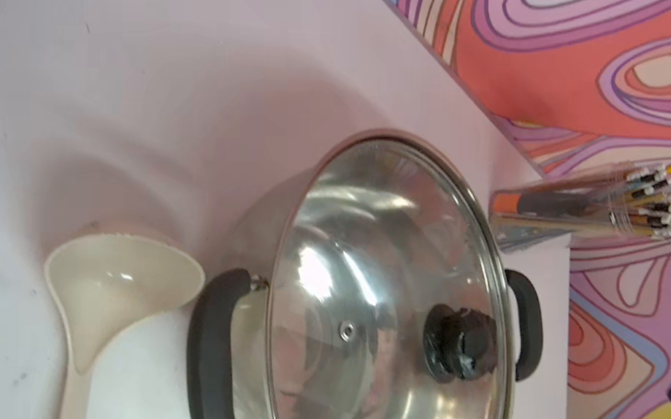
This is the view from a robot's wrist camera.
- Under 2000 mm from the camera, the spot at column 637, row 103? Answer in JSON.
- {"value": true}
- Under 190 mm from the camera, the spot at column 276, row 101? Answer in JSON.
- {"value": false}
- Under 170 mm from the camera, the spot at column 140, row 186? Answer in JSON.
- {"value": false}
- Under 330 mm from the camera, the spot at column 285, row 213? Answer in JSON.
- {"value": true}
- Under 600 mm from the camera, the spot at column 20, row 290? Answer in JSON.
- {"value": true}
